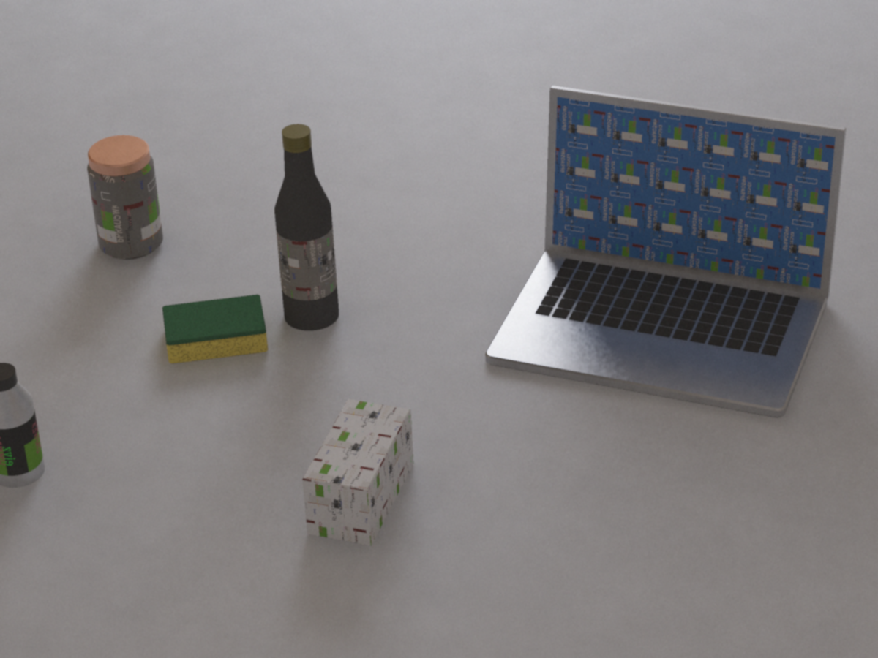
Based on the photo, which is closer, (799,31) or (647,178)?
(647,178)

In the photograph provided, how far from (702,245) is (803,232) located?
0.112 meters

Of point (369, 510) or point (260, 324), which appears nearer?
point (369, 510)

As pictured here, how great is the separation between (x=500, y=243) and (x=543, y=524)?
49.2 centimetres

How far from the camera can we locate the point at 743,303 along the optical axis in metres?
2.388

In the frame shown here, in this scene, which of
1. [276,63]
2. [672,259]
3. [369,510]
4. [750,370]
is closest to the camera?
[369,510]

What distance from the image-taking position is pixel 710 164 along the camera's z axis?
2367 millimetres

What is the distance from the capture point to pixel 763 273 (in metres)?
2.405

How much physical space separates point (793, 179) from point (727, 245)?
0.361 ft

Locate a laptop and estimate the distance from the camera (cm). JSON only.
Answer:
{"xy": [679, 251], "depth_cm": 242.8}

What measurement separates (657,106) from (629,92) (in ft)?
1.439

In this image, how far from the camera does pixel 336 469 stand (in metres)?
2.091

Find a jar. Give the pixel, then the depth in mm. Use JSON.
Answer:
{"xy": [124, 197], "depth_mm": 2468}

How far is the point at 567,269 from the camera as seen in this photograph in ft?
8.041

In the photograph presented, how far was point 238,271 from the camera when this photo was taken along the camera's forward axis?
2.494 m

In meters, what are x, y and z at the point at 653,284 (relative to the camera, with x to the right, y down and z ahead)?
(0.234, -0.048, 2.420)

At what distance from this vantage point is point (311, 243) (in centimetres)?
233.2

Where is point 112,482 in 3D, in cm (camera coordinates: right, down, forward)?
(-32.2, 15.2, 219.6)

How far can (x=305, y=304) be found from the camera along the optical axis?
237.5 cm
